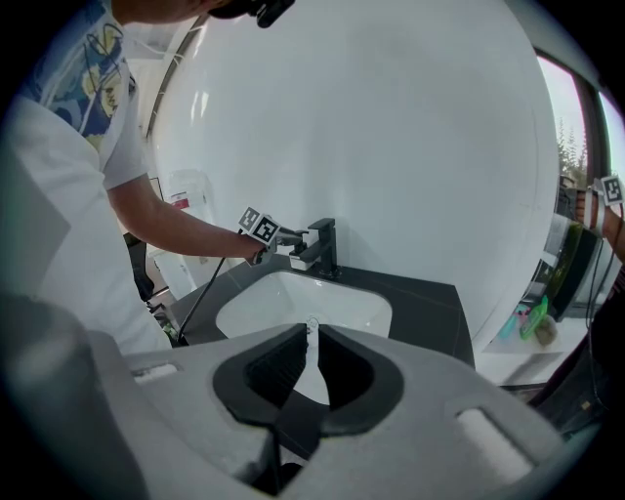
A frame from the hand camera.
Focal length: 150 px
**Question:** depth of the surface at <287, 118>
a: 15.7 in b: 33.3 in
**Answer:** a

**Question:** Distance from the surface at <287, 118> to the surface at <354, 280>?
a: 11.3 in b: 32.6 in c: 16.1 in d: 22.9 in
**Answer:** d

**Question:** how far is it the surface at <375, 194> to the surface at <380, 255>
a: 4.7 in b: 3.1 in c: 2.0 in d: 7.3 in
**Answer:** d

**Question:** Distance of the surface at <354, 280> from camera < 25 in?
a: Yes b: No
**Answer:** a

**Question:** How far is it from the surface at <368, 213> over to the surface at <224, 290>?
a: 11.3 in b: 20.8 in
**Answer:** b

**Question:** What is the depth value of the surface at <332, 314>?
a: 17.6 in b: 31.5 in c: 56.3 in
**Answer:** a

